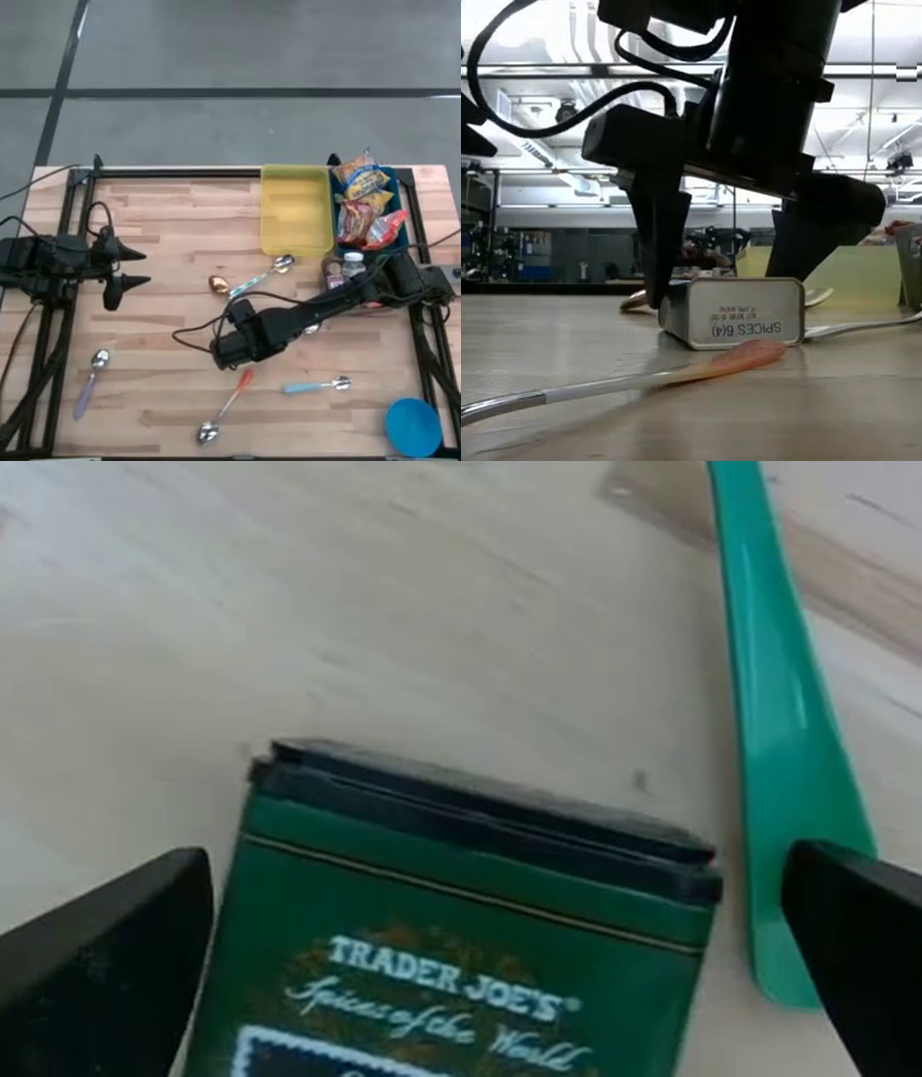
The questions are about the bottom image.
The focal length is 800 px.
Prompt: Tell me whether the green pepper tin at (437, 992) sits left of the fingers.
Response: yes

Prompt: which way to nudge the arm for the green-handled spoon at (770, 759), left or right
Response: right

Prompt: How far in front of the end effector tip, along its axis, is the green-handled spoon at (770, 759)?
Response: 0.4 inches

